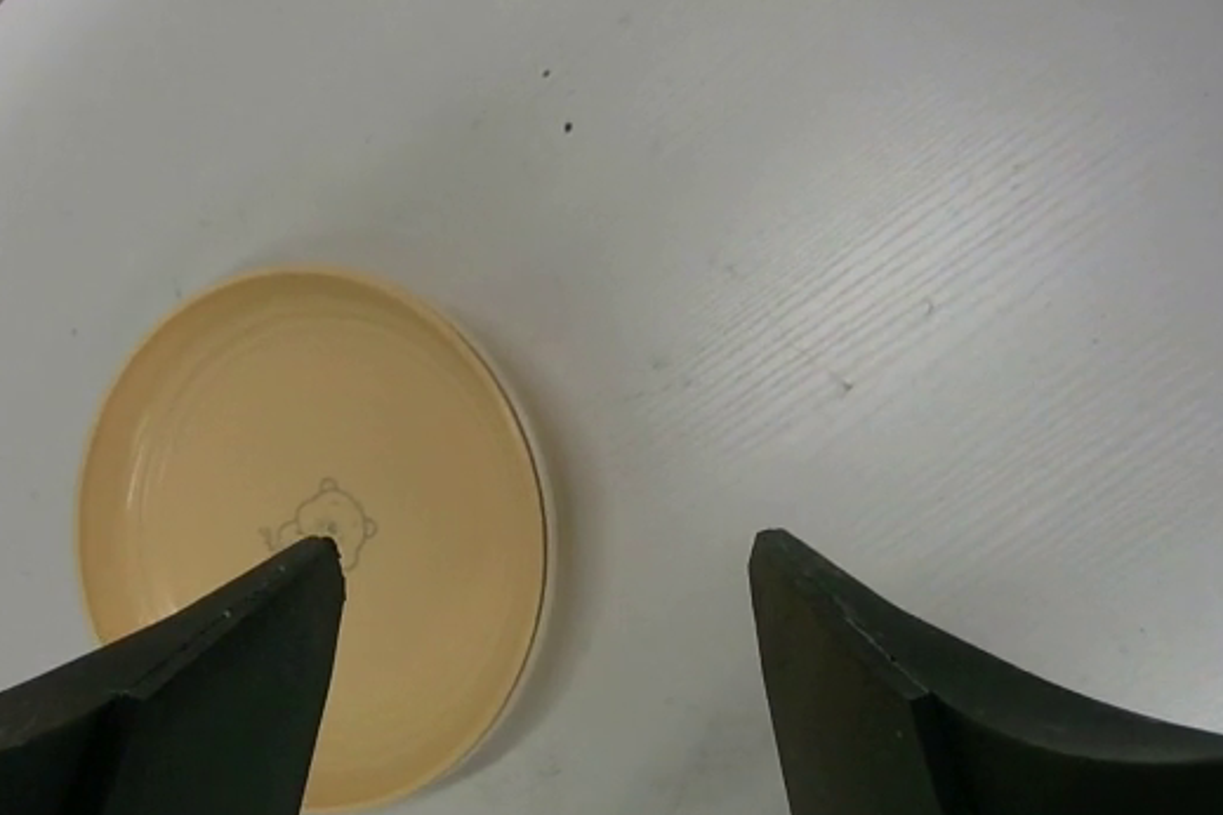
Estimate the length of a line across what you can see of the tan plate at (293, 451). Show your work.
True size ~ 19.7 cm
Opposite edges: (128, 363), (522, 681)
Size in the image = sqrt((522 - 128)**2 + (681 - 363)**2) = 506 px
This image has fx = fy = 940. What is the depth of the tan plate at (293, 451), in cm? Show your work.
Depth = focal length * true size / size in the image = 940 * 19.7 / 506 = 36.6 cm
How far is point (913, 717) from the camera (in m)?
0.08
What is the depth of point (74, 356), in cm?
42.3
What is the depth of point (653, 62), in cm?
34.2
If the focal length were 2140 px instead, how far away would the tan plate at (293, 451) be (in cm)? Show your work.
Depth = focal length * true size / size in the image = 2140 * 19.7 / 506 = 83.3 cm
